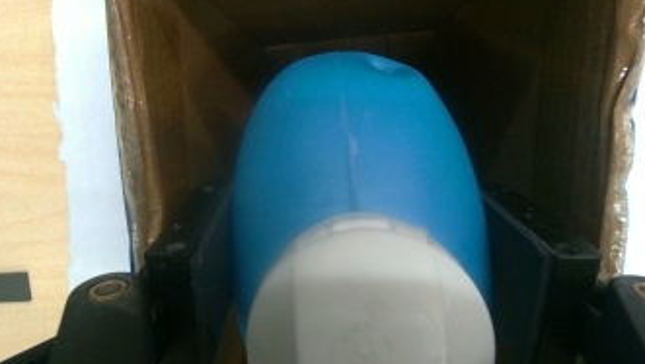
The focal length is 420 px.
the spot at 135,119 depth from viewpoint (m):
0.074
the white cap at pixel 369,326 camera range (m):
0.061
the spot at 523,8 depth (from camera) (m):
0.116
distance camera to the spot at 102,137 (m):
0.275
camera-to-spot at 531,291 distance (m):
0.078
